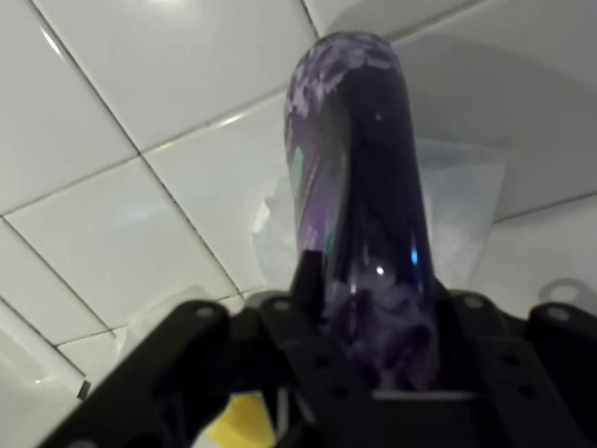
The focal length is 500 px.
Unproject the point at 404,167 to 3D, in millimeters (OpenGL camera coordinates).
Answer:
(32, 17, -154)

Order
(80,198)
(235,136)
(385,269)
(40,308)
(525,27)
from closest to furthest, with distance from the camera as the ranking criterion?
(385,269)
(525,27)
(235,136)
(80,198)
(40,308)

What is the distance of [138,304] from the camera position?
34.4 cm

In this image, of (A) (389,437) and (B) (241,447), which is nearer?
(A) (389,437)

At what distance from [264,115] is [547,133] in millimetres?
134

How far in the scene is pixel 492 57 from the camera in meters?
0.226

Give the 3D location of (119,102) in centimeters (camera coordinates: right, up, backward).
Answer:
(-9.2, 6.2, -25.2)

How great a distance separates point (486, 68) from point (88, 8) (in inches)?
7.11

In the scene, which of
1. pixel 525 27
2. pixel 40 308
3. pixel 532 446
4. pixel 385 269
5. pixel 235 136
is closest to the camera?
pixel 532 446

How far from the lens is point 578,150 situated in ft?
0.818

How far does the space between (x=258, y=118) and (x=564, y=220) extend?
0.168 metres

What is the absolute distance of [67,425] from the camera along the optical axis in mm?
84

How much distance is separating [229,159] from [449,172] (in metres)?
0.113

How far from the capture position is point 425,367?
133 mm

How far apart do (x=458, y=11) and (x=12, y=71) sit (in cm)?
21.4

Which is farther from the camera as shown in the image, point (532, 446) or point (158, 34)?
point (158, 34)

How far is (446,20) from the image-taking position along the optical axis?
0.218 metres

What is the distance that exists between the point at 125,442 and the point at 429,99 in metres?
0.204

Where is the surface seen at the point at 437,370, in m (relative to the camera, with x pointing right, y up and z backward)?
(0.036, -0.038, -0.135)

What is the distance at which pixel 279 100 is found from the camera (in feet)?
0.804

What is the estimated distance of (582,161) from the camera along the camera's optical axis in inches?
9.94

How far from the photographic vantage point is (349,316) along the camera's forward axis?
0.443ft

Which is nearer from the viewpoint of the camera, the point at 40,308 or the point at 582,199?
the point at 582,199
